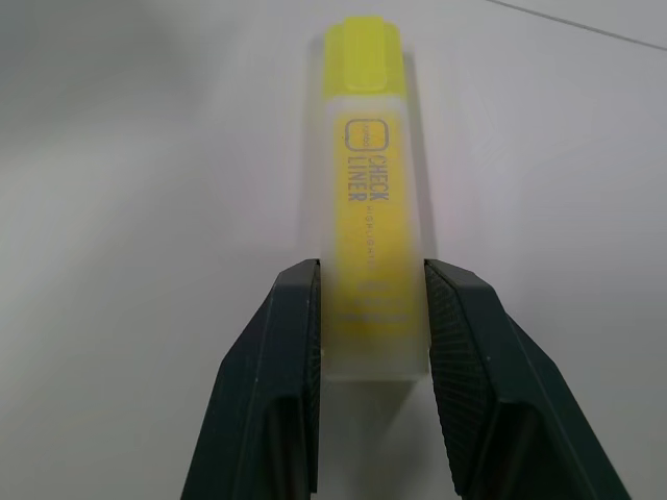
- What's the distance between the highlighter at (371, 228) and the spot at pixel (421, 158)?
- 1.7 inches
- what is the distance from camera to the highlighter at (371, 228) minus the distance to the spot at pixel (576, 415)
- 1.4 inches
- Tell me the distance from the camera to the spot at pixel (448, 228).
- 4.5 inches
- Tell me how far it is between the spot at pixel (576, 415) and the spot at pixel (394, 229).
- 2.0 inches
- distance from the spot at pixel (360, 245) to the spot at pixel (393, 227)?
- 0.3 inches
